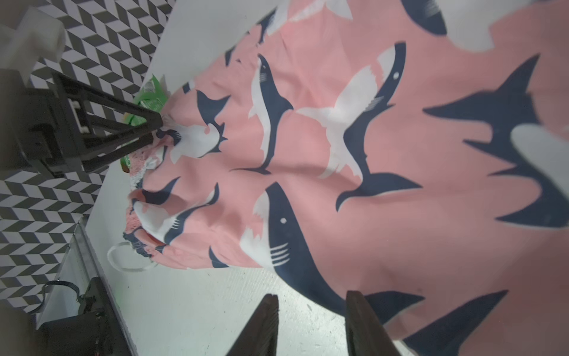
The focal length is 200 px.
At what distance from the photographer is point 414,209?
118 millimetres

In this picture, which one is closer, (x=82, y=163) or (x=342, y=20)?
(x=342, y=20)

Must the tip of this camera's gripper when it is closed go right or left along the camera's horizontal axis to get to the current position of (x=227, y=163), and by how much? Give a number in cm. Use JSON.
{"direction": "left", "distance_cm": 6.5}

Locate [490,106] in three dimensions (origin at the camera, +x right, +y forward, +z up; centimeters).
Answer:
(11.3, 11.0, 3.8)

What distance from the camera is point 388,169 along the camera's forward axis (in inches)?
5.13

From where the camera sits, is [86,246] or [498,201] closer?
[498,201]

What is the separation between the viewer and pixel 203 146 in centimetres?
23.0

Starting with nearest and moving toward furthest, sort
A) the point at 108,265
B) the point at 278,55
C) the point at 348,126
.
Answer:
the point at 348,126 → the point at 278,55 → the point at 108,265

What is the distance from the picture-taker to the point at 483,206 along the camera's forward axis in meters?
0.105

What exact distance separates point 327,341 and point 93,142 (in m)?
0.274

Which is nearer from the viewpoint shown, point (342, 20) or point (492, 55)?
point (492, 55)

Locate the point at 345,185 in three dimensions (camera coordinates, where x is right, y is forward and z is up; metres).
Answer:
(0.042, 0.141, -0.003)

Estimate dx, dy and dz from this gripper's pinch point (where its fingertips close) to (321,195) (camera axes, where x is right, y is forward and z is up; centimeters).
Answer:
(2.0, 4.8, 4.1)

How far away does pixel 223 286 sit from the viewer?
0.700 ft

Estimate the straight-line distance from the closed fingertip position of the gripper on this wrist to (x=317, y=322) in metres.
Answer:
0.084

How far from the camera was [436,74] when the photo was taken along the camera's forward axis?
0.128 metres

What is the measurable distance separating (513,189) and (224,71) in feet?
0.806

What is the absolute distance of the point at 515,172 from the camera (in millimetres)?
102

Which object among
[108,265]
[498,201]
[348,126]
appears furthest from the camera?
[108,265]

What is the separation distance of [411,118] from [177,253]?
9.04 inches

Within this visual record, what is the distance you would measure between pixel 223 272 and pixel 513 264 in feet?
0.730

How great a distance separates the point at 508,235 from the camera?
10.0 centimetres

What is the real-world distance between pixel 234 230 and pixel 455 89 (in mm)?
174

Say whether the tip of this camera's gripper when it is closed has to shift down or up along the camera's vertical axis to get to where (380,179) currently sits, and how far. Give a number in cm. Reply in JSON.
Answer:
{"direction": "up", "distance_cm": 5.2}

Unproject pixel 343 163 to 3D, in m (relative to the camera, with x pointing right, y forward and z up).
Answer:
(0.042, 0.146, 0.012)

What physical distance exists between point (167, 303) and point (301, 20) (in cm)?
34.4

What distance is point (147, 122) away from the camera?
0.237 metres
